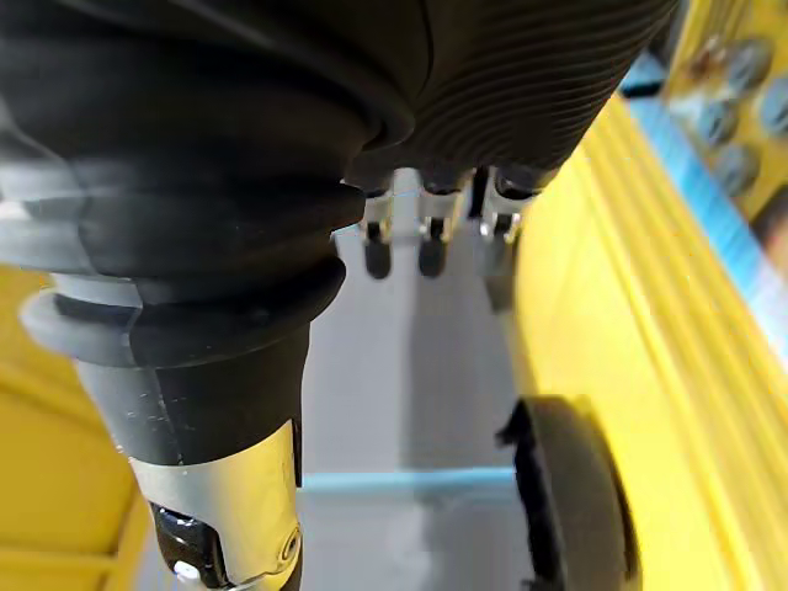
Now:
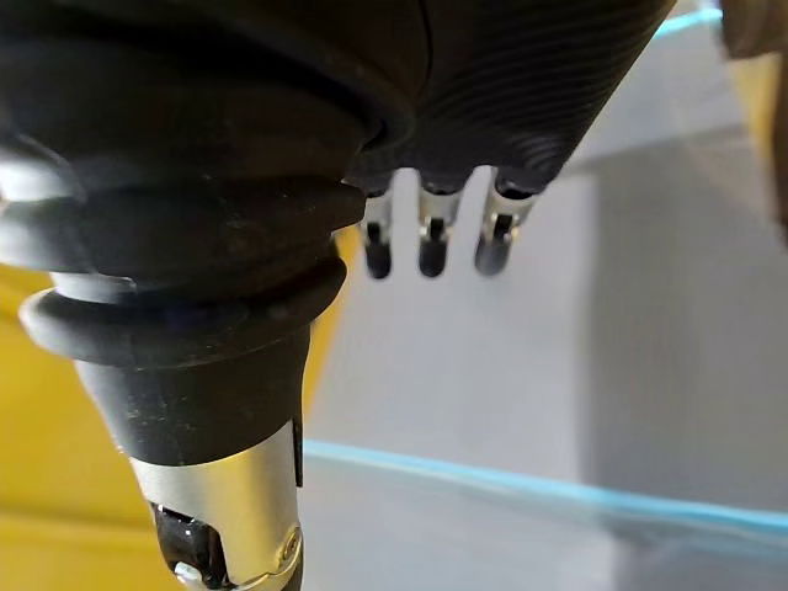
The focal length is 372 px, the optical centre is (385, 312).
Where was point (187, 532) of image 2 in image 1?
on the gripper
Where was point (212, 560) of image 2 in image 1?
on the gripper
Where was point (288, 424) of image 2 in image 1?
on the gripper
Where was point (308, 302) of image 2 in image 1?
on the gripper
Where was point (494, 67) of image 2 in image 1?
on the gripper
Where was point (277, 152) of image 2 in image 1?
on the gripper
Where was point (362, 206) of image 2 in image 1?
on the gripper
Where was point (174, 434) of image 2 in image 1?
on the gripper
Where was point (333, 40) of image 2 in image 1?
on the gripper
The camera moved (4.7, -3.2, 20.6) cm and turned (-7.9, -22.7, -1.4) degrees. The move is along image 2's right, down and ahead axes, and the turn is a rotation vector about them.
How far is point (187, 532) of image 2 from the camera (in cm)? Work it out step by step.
Same point in image 1: it moves with the camera, so can't triangulate
Estimated depth ≈ 8.5 cm
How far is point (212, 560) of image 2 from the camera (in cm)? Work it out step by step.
Same point in image 1: it moves with the camera, so can't triangulate
Estimated depth ≈ 9.0 cm
